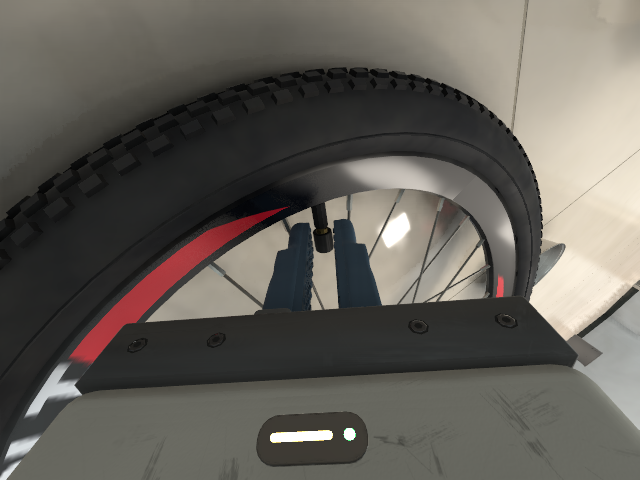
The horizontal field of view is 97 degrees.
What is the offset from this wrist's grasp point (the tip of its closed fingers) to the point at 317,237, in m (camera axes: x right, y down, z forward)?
(-0.003, 0.001, 0.007)

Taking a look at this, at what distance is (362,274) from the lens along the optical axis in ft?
0.361

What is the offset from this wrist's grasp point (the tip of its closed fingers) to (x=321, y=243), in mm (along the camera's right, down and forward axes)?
(-1, 4, 8)

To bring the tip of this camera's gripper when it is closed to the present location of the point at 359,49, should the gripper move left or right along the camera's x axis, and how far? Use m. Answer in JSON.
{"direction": "right", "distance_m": 0.020}

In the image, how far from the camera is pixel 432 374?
58mm

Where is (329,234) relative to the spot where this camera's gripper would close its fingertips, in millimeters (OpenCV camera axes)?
(4, -1, 7)

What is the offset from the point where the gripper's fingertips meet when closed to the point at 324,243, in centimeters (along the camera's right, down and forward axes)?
(0.1, 0.4, 0.8)

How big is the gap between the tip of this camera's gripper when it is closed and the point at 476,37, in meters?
0.172

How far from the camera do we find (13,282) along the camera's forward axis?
0.303 ft

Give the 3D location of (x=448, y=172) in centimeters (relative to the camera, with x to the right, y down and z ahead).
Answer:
(8.9, -4.7, 19.5)

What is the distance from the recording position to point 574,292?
1150mm

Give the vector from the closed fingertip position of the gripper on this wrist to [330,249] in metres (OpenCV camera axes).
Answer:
(0.005, 0.008, 0.012)

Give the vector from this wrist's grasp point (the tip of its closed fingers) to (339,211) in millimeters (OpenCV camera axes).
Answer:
(14, -21, 65)

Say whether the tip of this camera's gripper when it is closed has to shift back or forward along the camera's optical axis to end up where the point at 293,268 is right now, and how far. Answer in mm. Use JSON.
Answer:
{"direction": "back", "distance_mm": 45}

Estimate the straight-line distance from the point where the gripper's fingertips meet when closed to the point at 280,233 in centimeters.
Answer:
5.9

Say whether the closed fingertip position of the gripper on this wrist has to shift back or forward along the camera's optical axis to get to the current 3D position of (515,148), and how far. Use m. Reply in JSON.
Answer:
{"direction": "forward", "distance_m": 0.043}

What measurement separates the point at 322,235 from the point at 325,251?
1.2cm

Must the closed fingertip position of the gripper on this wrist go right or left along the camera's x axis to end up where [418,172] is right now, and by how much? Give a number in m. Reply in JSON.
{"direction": "right", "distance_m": 0.062}

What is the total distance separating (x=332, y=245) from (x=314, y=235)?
0.014 meters
